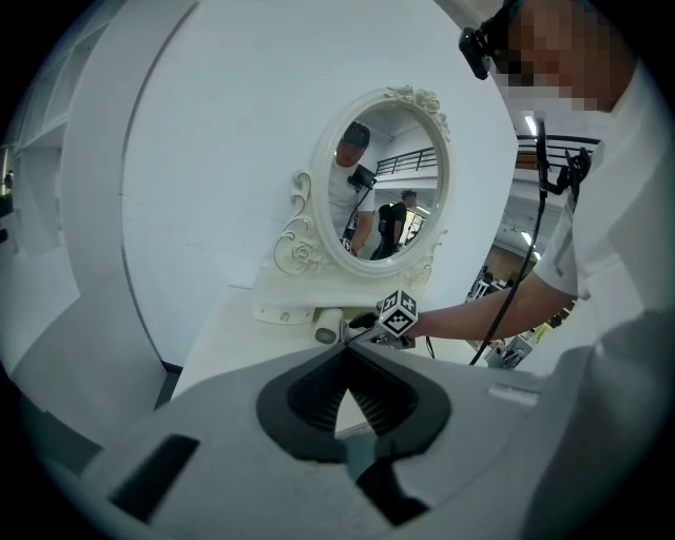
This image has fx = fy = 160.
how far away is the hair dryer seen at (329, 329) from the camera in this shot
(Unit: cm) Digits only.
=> 39.4
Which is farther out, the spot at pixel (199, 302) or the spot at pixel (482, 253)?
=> spot at pixel (482, 253)
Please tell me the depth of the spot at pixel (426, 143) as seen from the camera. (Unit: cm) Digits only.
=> 47.3
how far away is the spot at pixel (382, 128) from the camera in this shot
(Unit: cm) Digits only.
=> 42.5
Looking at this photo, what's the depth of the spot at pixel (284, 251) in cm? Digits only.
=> 46.8
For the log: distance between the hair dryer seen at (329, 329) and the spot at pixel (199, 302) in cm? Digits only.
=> 53.2
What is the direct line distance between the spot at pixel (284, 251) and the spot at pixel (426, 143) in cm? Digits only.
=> 65.8
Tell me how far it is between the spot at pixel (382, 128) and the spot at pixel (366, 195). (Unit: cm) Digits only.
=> 24.6
